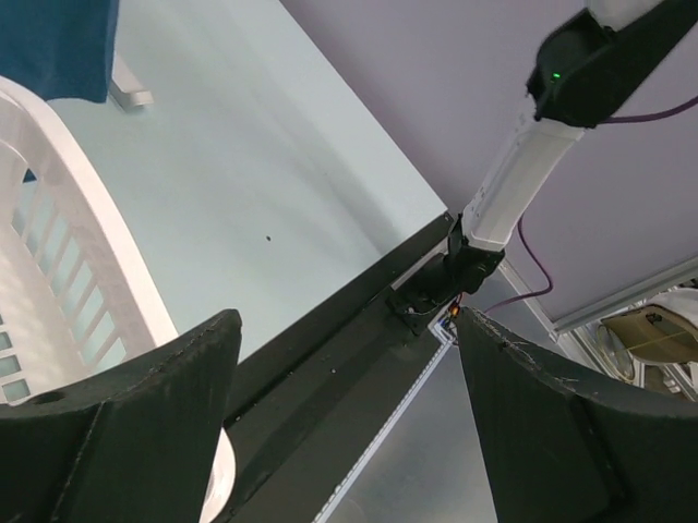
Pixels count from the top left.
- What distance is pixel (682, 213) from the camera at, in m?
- Roughly 0.727 metres from the viewpoint.
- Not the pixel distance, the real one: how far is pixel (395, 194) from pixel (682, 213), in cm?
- ~49.5 centimetres
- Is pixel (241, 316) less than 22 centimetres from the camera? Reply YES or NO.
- NO
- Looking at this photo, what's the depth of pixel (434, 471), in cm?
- Its depth is about 51.4 centimetres.
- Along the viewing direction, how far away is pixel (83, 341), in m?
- It's about 0.334 metres away.
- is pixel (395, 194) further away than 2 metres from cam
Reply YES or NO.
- NO
